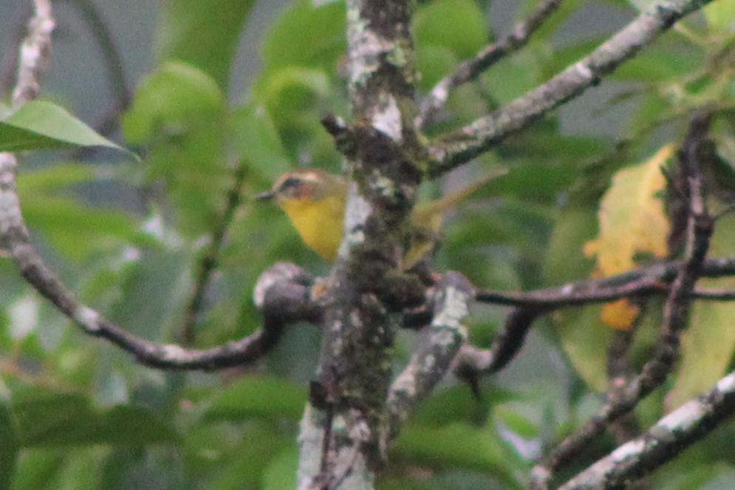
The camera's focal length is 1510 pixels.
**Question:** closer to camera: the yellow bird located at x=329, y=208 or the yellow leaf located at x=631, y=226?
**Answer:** yellow leaf

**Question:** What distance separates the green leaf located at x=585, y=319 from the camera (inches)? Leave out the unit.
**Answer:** 27.6

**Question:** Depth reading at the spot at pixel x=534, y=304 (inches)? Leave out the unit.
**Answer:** 22.2

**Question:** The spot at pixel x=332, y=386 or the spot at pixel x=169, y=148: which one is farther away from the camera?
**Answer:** spot at pixel x=169, y=148

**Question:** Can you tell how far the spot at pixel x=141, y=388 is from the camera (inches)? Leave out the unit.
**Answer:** 28.1

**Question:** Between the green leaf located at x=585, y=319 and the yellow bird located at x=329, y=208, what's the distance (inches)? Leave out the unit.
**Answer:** 8.5

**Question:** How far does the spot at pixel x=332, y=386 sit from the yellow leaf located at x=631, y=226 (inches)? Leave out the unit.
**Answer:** 9.3

